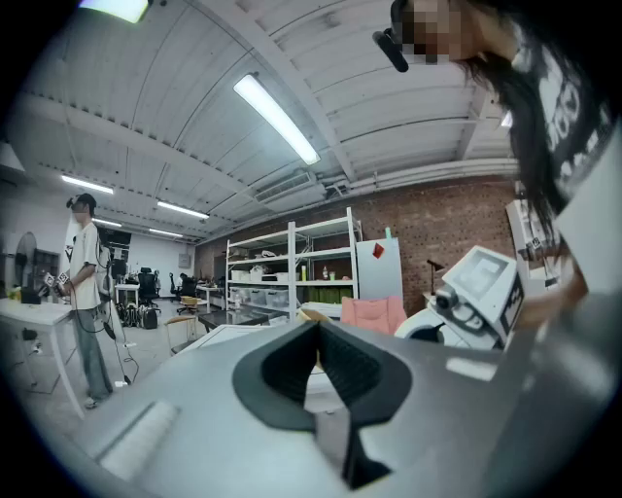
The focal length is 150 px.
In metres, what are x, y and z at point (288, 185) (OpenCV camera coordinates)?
(-0.481, -1.144, 2.513)

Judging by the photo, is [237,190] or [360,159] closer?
[360,159]

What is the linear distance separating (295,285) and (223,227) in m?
4.22

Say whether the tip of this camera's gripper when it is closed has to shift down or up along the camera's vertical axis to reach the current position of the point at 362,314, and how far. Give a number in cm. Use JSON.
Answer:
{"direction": "down", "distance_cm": 65.6}

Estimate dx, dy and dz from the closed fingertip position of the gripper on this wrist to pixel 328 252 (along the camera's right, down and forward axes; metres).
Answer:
(0.196, 0.006, 1.965)

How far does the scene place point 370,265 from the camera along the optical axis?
1.78m

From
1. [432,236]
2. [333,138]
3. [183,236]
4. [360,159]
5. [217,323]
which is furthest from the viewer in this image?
[183,236]

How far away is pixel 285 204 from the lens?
3.01m

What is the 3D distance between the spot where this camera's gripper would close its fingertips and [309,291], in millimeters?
2404

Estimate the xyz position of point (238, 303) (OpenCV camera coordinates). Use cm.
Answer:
(-105.9, 77.7, 183.4)

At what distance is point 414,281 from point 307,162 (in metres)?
2.33

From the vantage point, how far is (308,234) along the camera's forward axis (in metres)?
2.74

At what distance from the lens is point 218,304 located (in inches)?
167.69

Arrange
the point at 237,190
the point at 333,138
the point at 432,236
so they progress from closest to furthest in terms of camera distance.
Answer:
the point at 333,138 → the point at 432,236 → the point at 237,190

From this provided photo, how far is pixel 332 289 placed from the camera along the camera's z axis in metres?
2.22

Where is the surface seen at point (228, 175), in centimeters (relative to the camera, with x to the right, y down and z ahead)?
(-160.6, -136.3, 235.0)

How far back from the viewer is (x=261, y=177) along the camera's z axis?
2.55 metres

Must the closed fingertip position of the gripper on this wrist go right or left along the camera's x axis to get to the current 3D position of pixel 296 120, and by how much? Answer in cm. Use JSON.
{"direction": "left", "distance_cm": 22.9}

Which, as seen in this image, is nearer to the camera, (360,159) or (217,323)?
(217,323)

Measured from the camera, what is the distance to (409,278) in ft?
6.69

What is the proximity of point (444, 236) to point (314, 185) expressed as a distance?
233.6 centimetres

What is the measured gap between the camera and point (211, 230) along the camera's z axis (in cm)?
501.5

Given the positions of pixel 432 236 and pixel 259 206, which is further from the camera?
pixel 259 206

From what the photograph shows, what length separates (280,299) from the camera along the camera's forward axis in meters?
2.31

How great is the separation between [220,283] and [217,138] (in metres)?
4.16

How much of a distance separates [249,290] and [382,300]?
2346 mm

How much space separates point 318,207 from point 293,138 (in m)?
1.75
